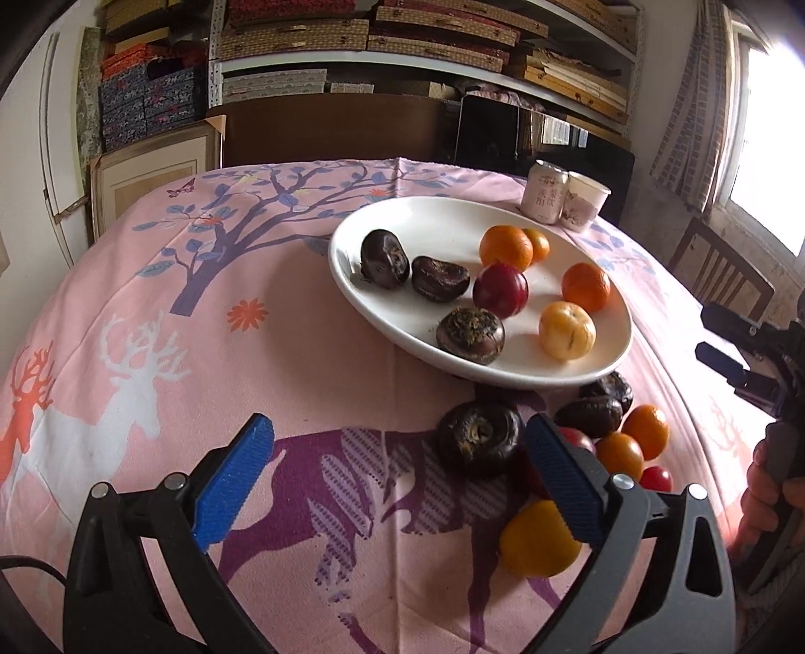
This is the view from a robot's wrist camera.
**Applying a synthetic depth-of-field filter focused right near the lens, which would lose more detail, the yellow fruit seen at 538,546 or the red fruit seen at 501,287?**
The red fruit.

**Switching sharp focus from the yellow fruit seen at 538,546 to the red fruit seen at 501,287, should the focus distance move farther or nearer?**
Farther.

